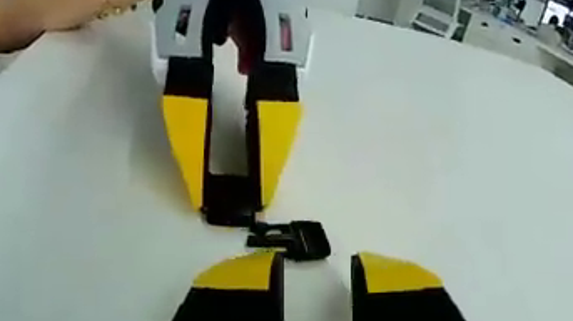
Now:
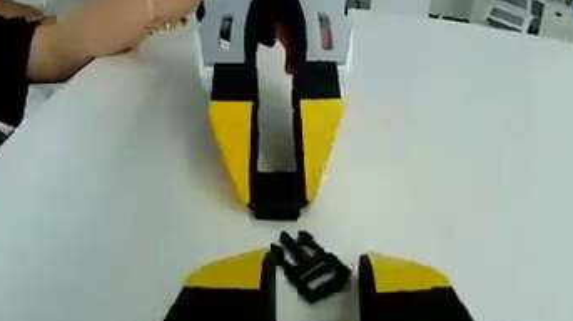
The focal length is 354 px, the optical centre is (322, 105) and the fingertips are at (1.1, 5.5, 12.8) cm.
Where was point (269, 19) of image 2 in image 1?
[228, 14]
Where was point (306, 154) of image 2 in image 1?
[262, 158]
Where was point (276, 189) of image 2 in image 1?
[229, 193]
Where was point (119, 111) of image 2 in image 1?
[67, 95]
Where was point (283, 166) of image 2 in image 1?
[234, 169]
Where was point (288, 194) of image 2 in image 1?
[241, 199]
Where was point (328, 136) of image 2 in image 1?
[285, 140]
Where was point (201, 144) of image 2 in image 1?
[149, 140]
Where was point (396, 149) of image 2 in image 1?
[350, 150]
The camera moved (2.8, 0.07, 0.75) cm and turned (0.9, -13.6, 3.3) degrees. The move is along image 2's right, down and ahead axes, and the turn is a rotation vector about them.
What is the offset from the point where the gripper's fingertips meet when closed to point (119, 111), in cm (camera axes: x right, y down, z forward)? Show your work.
In image 1: (67, 95)
Lens distortion: too large to triangulate
Depth ≈ 24.6 cm
Right of the camera ≈ -16.0 cm
Down from the camera ≈ 0.4 cm
Offset = (right, down, depth) - fingertips = (-16.0, 0.4, 24.6) - (1.1, 5.5, 12.8) = (-17.1, -5.1, 11.8) cm
Between the fingers? no
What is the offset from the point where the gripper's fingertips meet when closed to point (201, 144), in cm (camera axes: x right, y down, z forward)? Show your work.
In image 1: (149, 140)
Lens distortion: too large to triangulate
Depth ≈ 22.9 cm
Right of the camera ≈ -8.2 cm
Down from the camera ≈ 2.6 cm
Offset = (right, down, depth) - fingertips = (-8.2, 2.6, 22.9) - (1.1, 5.5, 12.8) = (-9.3, -2.9, 10.1) cm
Between the fingers? no
